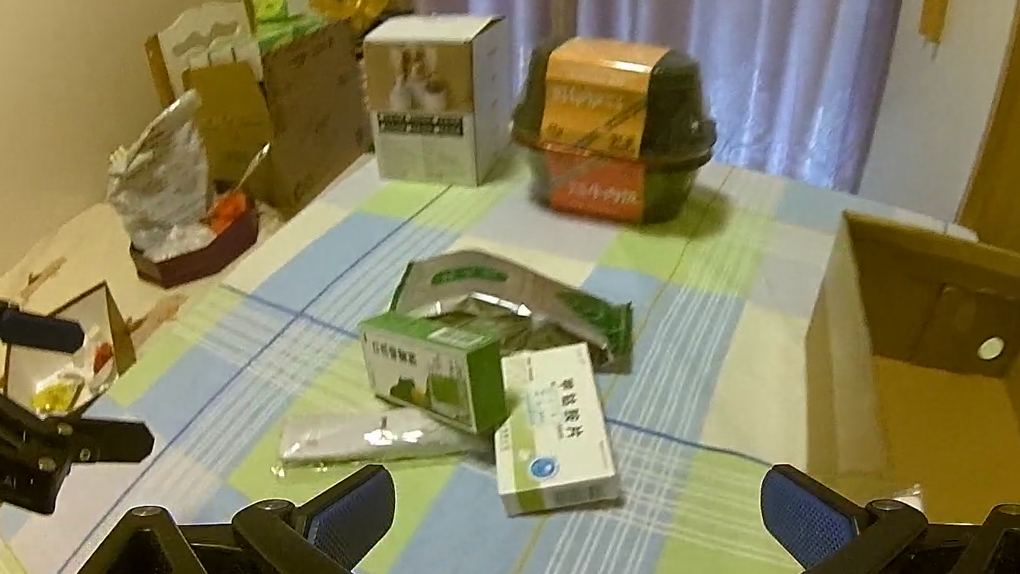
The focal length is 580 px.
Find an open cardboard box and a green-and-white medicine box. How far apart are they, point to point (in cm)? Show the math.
Open cardboard box: pixel (961, 414), depth ≈ 39.6 cm
Green-and-white medicine box: pixel (433, 378), depth ≈ 35.6 cm
Gap in the image plane ≈ 41.1 cm
Depth gap = 39.6 - 35.6 = 4.0 cm
Distance = √(gap in the image plane² + depth gap²) = √(41.1² + 4.0²) = 41.3 cm
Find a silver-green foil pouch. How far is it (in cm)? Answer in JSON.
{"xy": [496, 298], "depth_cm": 41.4}
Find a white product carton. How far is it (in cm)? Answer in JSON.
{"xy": [435, 103], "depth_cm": 58.2}
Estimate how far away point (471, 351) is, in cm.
33.3
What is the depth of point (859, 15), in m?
1.14
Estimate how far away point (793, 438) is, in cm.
38.4
